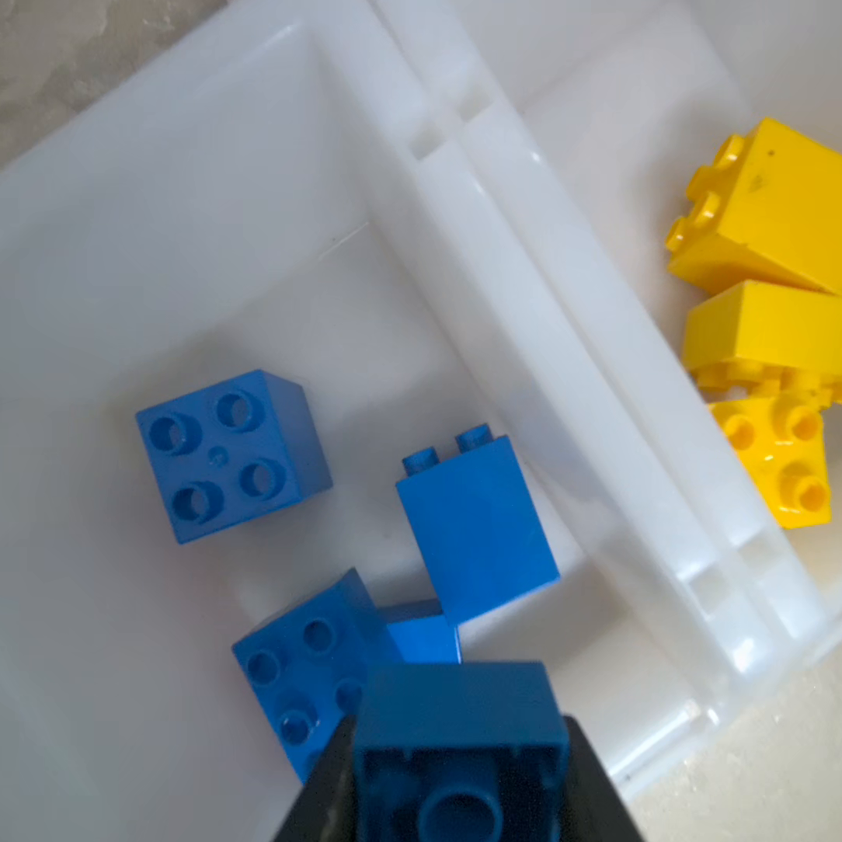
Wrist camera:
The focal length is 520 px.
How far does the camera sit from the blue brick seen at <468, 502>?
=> about 13.4 centimeters
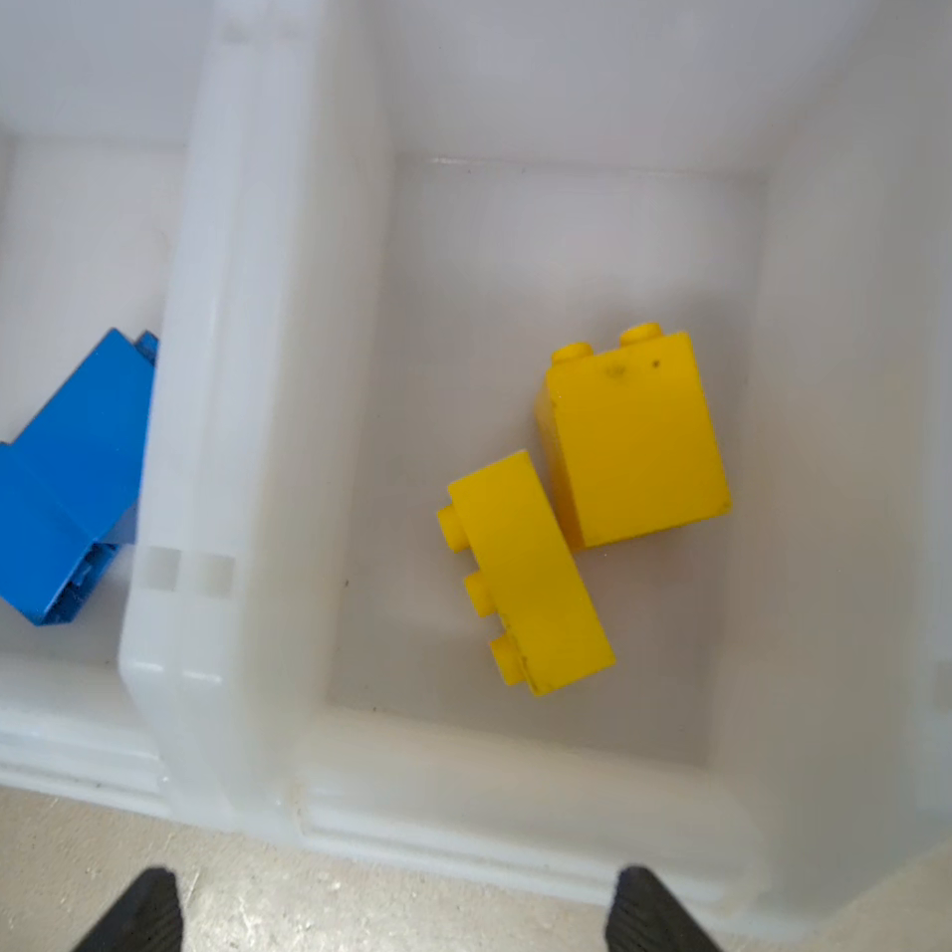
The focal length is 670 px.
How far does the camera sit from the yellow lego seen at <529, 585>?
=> about 14.8 centimeters
